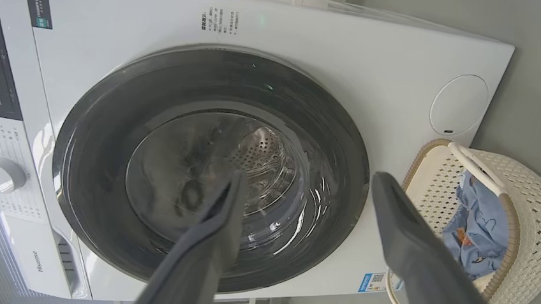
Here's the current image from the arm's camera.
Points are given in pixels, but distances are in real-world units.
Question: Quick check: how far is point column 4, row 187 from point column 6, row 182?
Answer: I'd say 0.4 inches.

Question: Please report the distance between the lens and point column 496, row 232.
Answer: 16.1 inches from the camera.

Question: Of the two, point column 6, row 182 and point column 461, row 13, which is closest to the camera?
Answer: Point column 6, row 182, I think.

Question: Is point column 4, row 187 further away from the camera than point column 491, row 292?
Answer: Yes.

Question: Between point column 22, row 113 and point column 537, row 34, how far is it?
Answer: About 29.2 inches.

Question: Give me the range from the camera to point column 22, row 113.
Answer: The camera is 17.5 inches from point column 22, row 113.

